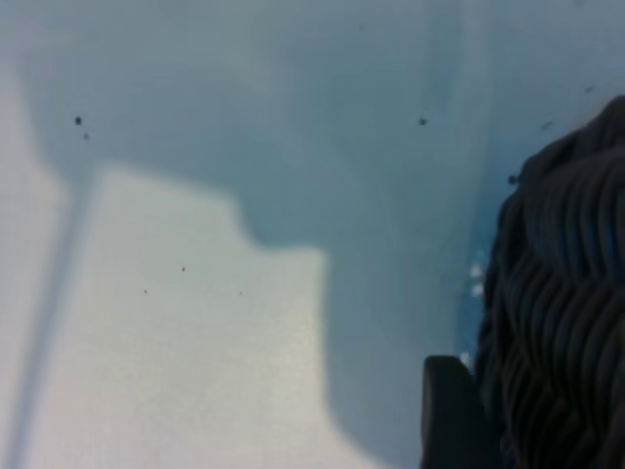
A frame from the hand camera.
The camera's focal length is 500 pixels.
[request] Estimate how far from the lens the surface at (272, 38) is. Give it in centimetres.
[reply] 13.3 centimetres
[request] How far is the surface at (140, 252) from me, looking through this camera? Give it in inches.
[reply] 5.9 inches
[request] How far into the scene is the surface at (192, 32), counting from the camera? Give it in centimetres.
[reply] 13.1 centimetres
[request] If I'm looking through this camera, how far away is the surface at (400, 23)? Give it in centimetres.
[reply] 13.4 centimetres
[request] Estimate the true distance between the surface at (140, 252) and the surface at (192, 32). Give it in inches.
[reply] 2.5 inches
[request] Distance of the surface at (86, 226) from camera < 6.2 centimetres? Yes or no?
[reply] no
